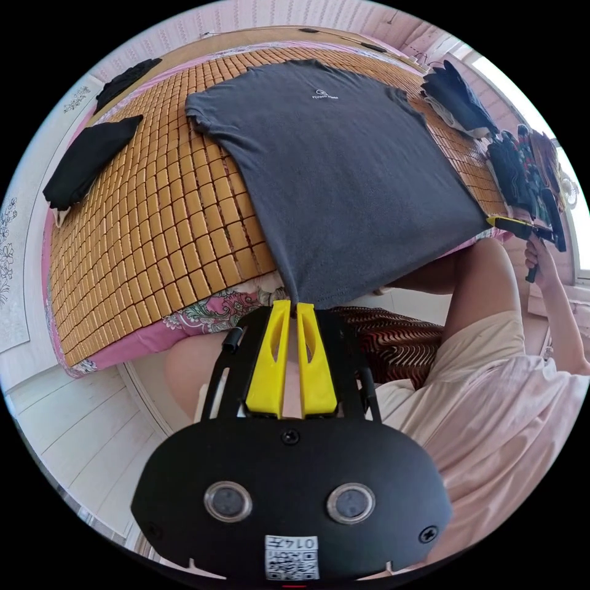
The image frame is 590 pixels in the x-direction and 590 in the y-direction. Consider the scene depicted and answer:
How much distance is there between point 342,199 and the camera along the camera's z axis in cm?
27.9

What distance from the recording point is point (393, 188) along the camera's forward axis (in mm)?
282

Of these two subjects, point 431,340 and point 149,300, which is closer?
point 149,300

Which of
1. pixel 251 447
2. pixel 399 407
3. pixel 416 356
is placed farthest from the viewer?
pixel 416 356

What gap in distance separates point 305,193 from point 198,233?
20.3 centimetres

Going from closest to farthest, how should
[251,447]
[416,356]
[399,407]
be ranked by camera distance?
1. [251,447]
2. [399,407]
3. [416,356]

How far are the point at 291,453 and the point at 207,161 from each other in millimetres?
430

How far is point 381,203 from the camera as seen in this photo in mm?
283

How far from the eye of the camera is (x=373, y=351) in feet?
1.27

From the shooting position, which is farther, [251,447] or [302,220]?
[302,220]

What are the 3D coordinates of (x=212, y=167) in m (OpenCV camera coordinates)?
(-0.166, -0.261, 0.254)

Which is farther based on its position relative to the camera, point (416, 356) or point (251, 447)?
point (416, 356)

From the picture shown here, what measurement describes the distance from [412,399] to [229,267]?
1.298 feet

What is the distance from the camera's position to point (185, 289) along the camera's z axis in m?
0.27

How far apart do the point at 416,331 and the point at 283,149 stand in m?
0.55

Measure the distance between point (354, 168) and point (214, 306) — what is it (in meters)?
0.38

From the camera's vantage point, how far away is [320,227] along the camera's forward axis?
0.28m

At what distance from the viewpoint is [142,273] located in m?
0.26

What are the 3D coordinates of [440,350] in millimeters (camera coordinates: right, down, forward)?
(315, 107, 291)

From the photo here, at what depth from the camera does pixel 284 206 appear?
27.4 cm

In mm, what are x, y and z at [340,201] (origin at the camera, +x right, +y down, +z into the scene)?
(80, -181, 279)

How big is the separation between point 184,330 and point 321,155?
1.451ft

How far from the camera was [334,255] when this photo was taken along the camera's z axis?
0.29m
